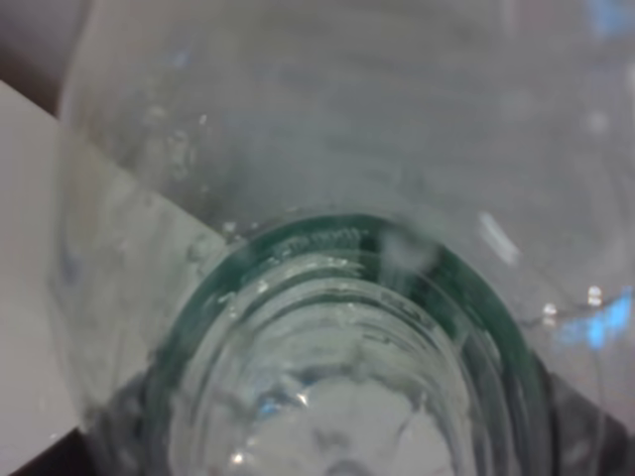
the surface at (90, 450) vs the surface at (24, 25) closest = The surface at (90, 450)
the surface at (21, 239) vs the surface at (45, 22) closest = The surface at (21, 239)
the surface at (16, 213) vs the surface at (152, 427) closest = The surface at (152, 427)
